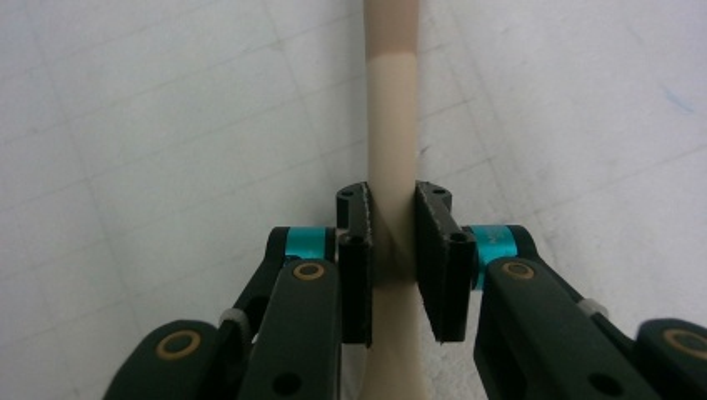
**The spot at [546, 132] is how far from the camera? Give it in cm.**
Its depth is about 11.1 centimetres.

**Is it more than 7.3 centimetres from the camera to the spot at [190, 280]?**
Yes

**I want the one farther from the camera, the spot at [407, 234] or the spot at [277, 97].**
The spot at [277, 97], I'd say.

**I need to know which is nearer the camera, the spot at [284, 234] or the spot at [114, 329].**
Closer: the spot at [284, 234]

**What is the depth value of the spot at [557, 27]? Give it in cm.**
It's 11.3 centimetres away.

